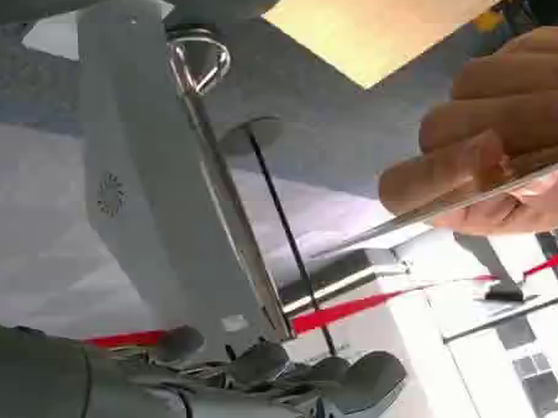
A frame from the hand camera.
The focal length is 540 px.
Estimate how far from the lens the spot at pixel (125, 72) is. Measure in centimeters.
118.6
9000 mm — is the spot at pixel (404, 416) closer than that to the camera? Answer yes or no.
Yes.
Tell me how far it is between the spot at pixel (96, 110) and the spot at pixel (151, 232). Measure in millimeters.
326
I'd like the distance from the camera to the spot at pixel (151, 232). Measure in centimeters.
104.4
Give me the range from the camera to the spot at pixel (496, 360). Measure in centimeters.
546.9
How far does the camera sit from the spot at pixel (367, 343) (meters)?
5.287
